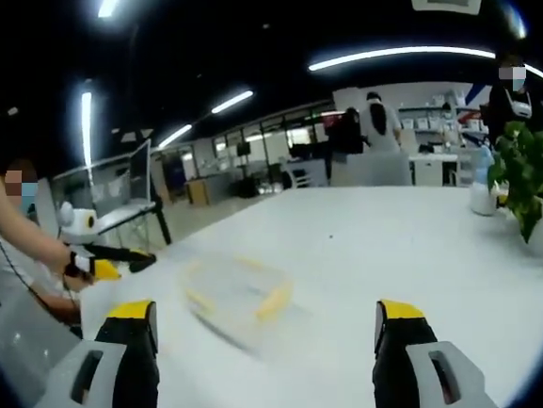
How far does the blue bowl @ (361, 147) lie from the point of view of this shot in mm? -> Not in frame
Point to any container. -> (233, 298)
